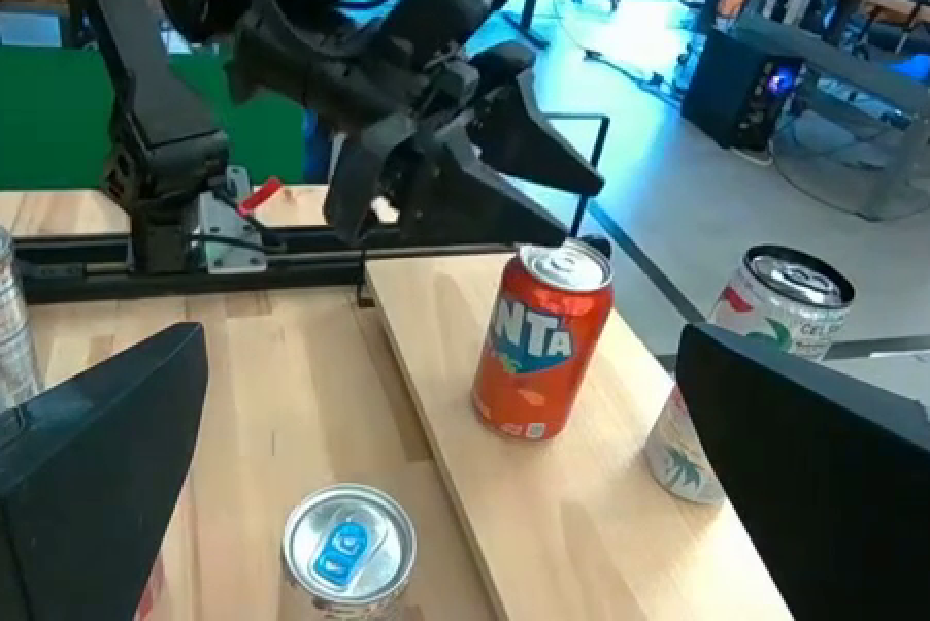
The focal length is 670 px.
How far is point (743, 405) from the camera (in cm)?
9.1
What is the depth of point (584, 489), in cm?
40.3
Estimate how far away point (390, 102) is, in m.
0.333
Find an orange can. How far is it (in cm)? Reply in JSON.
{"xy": [553, 300], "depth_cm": 37.4}
